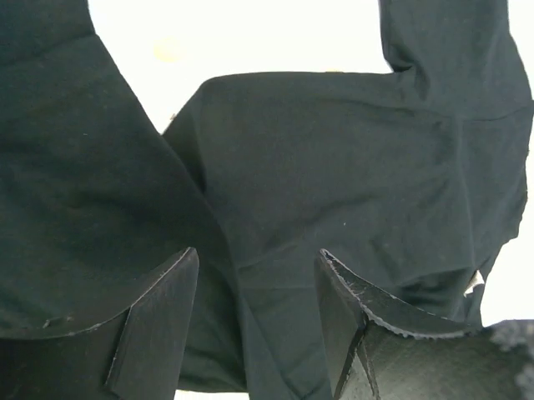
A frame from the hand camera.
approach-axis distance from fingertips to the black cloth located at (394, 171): 0.13 meters
